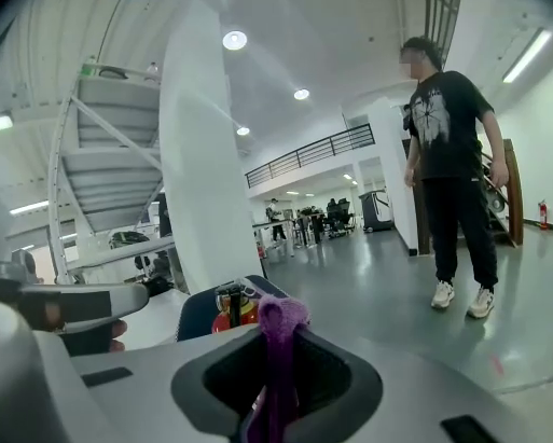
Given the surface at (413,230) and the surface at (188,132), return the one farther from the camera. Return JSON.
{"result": "surface at (413,230)"}
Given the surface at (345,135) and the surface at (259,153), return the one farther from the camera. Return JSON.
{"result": "surface at (259,153)"}
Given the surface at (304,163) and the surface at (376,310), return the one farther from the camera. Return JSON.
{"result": "surface at (304,163)"}
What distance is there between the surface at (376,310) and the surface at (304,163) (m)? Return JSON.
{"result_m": 5.71}
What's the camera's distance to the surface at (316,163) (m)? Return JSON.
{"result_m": 5.60}
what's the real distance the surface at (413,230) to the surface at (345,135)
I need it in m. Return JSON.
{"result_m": 4.80}
